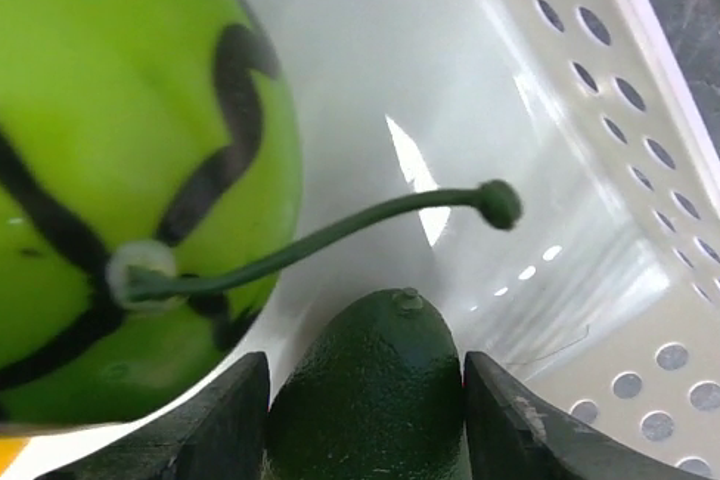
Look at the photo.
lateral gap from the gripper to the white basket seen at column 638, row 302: Right 84 millimetres
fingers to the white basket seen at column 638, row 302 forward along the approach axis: 28 millimetres
